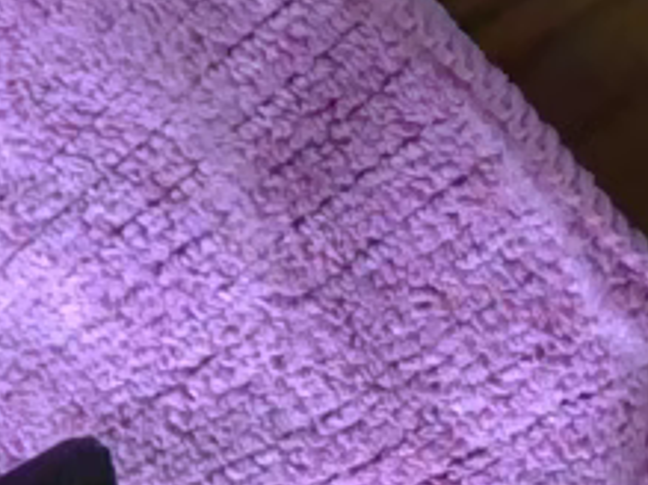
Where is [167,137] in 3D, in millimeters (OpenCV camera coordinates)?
(-20, -14, 130)

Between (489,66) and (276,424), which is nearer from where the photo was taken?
(489,66)

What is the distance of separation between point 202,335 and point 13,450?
0.130ft

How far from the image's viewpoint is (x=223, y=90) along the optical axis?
0.124 m

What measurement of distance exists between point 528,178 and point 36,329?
3.18 inches

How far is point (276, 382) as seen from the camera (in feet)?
0.438

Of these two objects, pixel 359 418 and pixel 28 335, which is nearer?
pixel 359 418

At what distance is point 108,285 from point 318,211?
3.6 centimetres

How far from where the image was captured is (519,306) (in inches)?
4.46

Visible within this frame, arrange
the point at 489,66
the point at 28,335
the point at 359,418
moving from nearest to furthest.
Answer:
the point at 489,66
the point at 359,418
the point at 28,335

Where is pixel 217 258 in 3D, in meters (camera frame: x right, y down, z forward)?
(-0.013, 0.002, 0.132)

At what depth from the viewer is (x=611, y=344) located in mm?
106

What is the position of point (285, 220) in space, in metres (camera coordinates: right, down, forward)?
(-0.004, -0.003, 0.125)

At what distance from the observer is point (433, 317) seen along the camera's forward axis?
0.396 feet

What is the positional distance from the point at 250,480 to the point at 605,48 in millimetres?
77

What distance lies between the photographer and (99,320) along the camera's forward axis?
0.475 ft

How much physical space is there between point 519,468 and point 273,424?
0.034 m

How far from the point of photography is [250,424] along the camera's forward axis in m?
0.137

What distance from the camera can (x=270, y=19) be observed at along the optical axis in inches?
4.66

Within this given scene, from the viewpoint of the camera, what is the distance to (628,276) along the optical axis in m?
0.097

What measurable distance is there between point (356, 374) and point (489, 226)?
0.028 meters

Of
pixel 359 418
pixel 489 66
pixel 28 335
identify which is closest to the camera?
pixel 489 66
